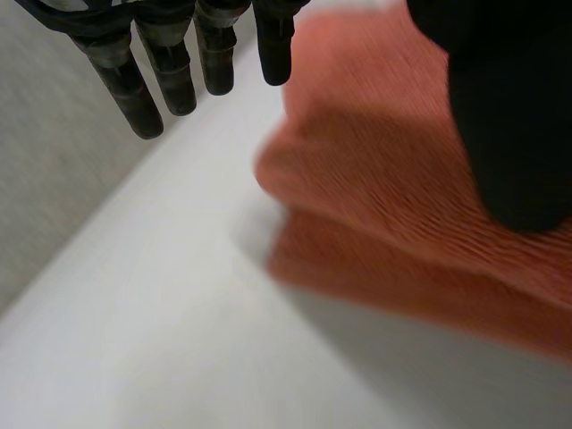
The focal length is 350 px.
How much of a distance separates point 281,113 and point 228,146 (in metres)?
0.08

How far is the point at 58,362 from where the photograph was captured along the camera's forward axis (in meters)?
0.35

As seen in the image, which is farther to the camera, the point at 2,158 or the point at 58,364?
the point at 2,158

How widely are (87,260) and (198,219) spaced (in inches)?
10.15

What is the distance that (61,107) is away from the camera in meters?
0.58

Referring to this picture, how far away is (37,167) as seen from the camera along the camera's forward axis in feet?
1.92

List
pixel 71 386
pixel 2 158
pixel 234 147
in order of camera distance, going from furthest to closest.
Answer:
1. pixel 2 158
2. pixel 234 147
3. pixel 71 386

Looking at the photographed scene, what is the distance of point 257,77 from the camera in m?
0.52

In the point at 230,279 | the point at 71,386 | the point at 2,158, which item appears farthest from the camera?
the point at 2,158

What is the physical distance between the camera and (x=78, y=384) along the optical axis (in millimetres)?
295

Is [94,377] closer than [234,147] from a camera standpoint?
Yes

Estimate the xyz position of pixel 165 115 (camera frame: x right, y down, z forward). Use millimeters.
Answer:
(-227, -191, 656)

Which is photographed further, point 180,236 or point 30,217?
point 30,217

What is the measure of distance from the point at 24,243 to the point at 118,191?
18.0cm

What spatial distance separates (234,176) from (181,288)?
0.12 m

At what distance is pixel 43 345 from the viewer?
0.40 metres

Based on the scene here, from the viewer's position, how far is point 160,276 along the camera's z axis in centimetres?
31.8

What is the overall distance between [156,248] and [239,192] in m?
0.11

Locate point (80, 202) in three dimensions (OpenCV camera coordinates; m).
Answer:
(-0.375, -0.027, 0.634)

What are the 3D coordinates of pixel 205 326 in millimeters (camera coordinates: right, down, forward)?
(-56, 74, 238)

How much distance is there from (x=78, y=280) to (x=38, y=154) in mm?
260

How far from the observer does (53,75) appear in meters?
0.56

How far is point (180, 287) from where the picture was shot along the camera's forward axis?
28.6 cm
